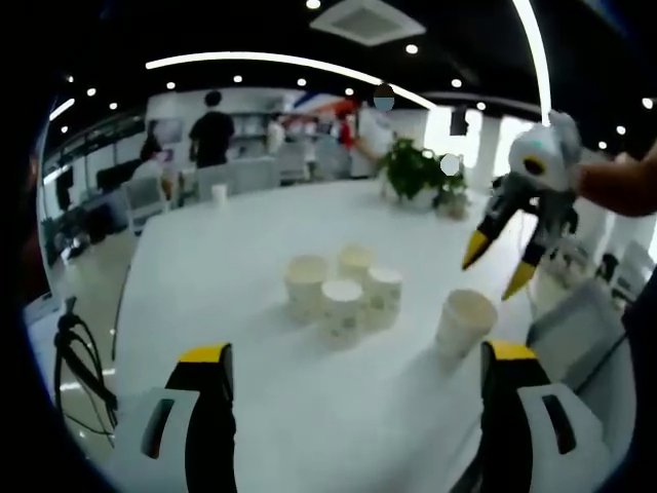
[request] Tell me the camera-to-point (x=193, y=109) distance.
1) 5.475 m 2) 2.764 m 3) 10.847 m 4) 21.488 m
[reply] 2
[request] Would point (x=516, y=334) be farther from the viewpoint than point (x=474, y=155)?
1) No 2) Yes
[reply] 1
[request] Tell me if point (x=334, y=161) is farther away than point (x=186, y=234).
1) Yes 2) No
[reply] 1
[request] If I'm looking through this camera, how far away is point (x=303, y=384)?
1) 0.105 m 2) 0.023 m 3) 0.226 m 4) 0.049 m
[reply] 3
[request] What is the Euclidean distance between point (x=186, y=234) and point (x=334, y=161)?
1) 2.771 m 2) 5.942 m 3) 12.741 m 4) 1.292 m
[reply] 1
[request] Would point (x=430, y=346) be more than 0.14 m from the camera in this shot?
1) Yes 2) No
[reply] 1
